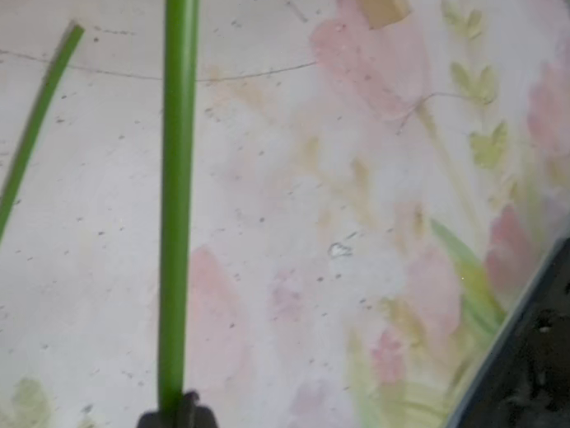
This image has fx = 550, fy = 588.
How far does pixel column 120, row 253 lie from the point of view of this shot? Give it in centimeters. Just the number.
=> 25.2
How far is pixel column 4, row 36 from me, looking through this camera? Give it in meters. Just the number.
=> 0.213
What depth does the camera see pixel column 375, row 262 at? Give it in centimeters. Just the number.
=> 36.7
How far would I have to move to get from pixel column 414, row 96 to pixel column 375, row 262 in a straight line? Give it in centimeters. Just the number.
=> 11.2
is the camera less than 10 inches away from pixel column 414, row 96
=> No
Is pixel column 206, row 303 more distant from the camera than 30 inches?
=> No
